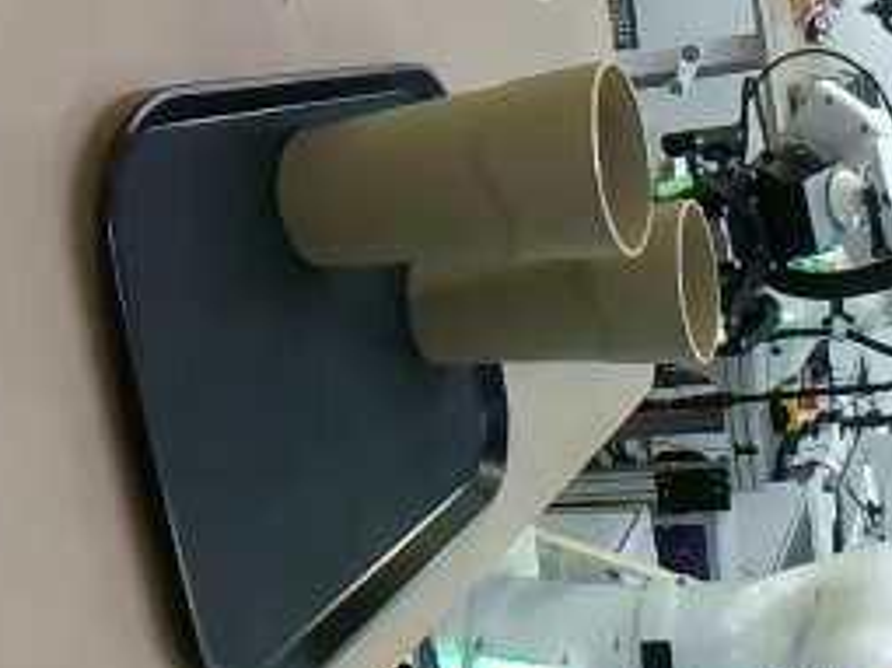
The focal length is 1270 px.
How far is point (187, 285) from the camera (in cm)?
50.8
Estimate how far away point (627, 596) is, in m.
1.037
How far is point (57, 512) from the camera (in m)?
0.425
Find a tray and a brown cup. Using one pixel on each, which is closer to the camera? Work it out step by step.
Tray: pixel (316, 463), depth ≈ 59.1 cm
Brown cup: pixel (519, 169), depth ≈ 52.0 cm
Compare the depths: 52.0 < 59.1
Closer to the camera: brown cup
